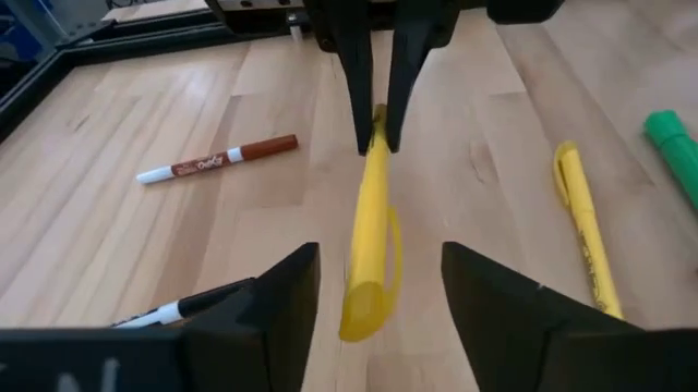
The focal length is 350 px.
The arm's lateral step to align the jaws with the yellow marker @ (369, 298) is 0.2 in left.
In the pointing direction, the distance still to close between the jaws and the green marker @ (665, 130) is 5.4 in.
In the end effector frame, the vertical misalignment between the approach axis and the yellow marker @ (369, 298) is 0.2 in down.
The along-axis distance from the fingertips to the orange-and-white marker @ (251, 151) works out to 7.4 in.
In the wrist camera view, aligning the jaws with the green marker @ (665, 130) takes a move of 7.8 in right and 0.8 in up.
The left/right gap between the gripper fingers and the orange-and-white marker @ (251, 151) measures 3.7 in left.
